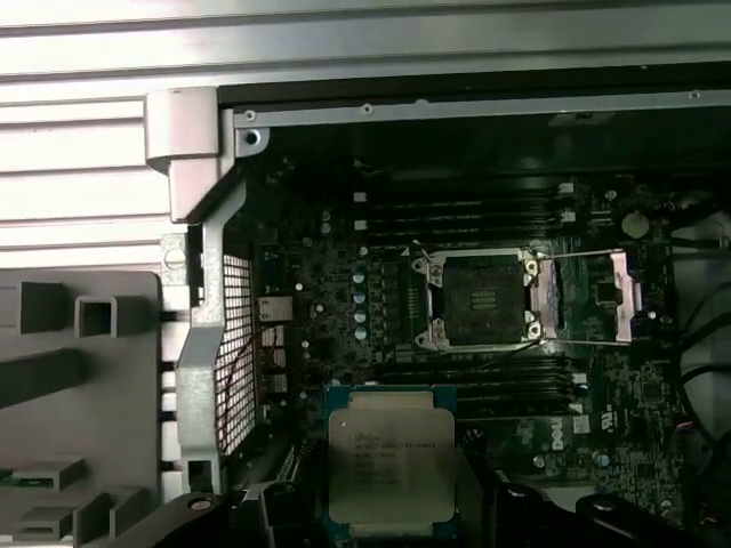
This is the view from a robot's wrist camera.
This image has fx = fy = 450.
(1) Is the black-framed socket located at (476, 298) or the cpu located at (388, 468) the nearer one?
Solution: The cpu
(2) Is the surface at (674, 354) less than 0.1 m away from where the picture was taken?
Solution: No
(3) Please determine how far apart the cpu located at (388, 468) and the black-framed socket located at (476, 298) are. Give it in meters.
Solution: About 0.205 m
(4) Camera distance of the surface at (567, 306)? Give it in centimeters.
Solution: About 33.6 cm
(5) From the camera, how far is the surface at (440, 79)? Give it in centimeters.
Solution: About 19.0 cm
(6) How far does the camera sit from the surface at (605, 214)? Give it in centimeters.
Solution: About 33.7 cm
